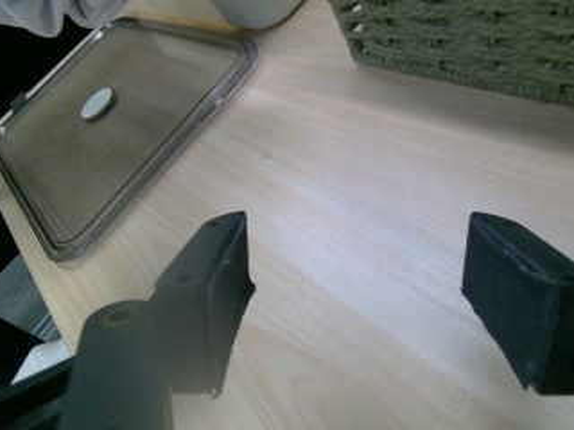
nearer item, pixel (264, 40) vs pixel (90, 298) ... pixel (90, 298)
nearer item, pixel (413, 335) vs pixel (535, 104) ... pixel (413, 335)
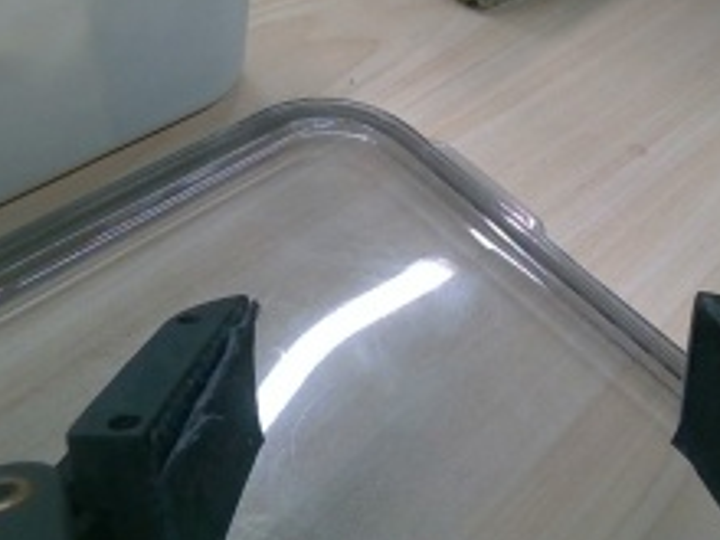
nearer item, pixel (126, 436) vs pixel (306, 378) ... pixel (126, 436)
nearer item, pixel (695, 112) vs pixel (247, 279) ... pixel (247, 279)
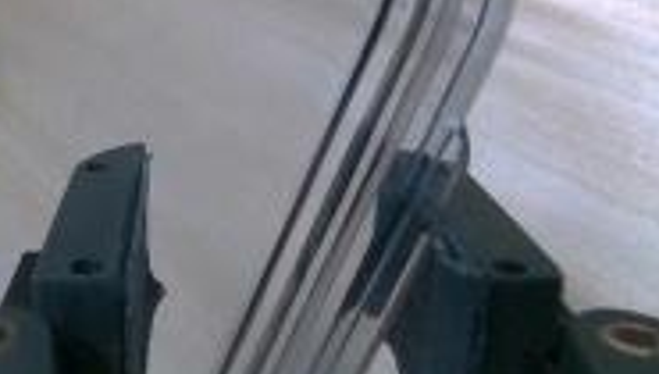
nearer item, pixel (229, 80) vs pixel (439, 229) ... pixel (439, 229)
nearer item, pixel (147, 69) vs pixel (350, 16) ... pixel (350, 16)
